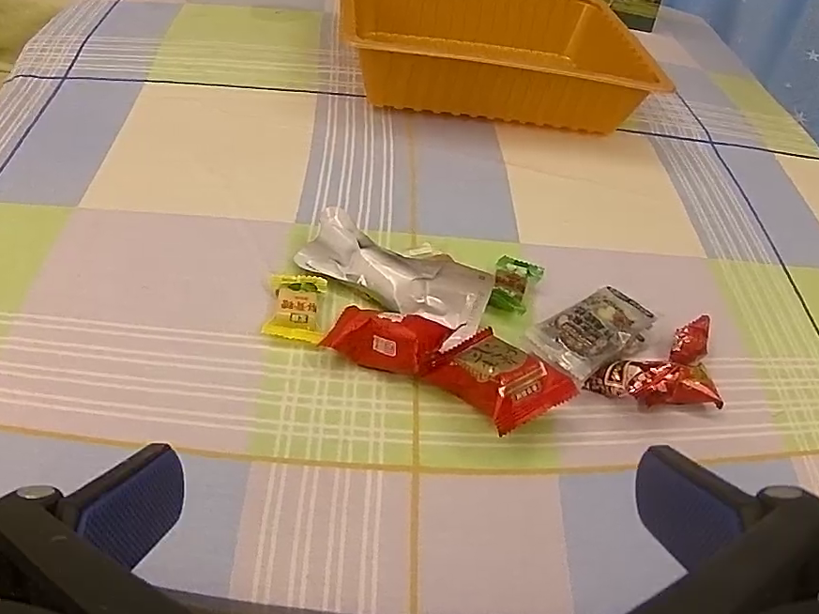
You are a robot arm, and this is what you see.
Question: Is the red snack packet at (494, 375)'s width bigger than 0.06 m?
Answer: No

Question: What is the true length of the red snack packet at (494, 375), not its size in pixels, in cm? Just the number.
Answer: 5.6

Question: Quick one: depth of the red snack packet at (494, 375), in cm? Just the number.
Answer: 32.8

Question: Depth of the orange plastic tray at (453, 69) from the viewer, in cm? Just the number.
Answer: 51.6

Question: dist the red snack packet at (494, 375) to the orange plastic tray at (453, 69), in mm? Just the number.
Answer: 278

